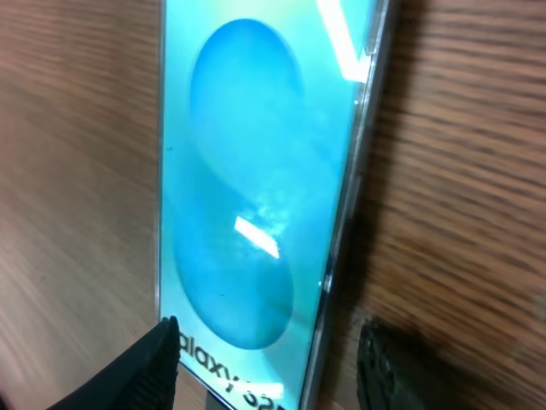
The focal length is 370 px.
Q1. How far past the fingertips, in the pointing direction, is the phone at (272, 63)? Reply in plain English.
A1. The approach-axis offset between the TCP and the phone at (272, 63) is 0.7 in.

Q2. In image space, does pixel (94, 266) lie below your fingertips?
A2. No.

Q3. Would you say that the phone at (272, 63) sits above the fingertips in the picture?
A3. Yes.

